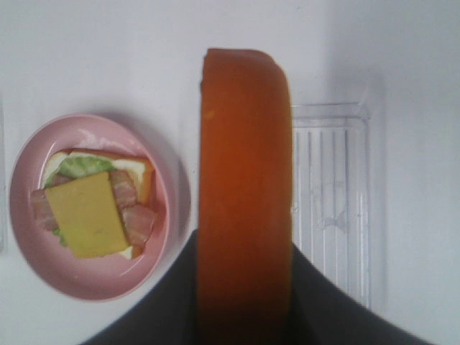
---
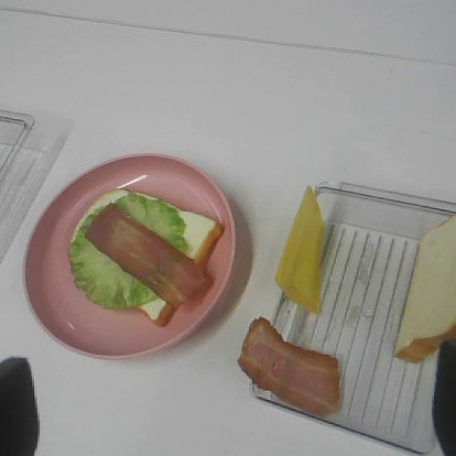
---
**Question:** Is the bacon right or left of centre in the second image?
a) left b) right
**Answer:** b

